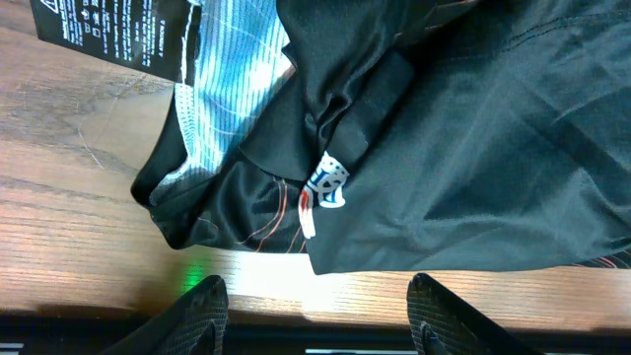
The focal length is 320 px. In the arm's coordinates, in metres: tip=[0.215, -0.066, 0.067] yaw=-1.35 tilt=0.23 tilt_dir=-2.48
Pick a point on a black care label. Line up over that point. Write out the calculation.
Black care label: at (130, 33)
Going straight down, the gripper lands at: (301, 155)
Gap right in the image: about -0.064 m
Gap up in the image: about 0.054 m
Image right, in the arm's axes = (cos(yaw), sin(yaw)) = (cos(-1.35), sin(-1.35)) = (0.219, -0.976)
Image up, in the arm's axes = (-sin(yaw), cos(yaw)) = (0.976, 0.219)
Move = gap right * image right + gap up * image up = -0.064 * (0.219, -0.976) + 0.054 * (0.976, 0.219) = (0.039, 0.074) m
Target = tip + move = (0.215, -0.066) + (0.039, 0.074) = (0.254, 0.008) m
Distance to move = sqrt(0.039^2 + 0.074^2) = 0.084 m
Lined up to begin with (within 0.02 m)? 0.084 >= 0.02, so no
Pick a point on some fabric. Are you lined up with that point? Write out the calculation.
Fabric: at (456, 100)
Going straight down, the gripper lands at: (301, 155)
Gap right in the image: about 0.068 m
Gap up in the image: about 0.027 m
Image right, in the arm's axes = (cos(yaw), sin(yaw)) = (cos(-1.35), sin(-1.35)) = (0.219, -0.976)
Image up, in the arm's axes = (-sin(yaw), cos(yaw)) = (0.976, 0.219)
Move = gap right * image right + gap up * image up = 0.068 * (0.219, -0.976) + 0.027 * (0.976, 0.219) = (0.041, -0.060) m
Target = tip + move = (0.215, -0.066) + (0.041, -0.060) = (0.256, -0.126) m
Distance to move = sqrt(0.041^2 + (-0.060)^2) = 0.073 m
Lined up (within 0.02 m)? 0.073 >= 0.02, so no
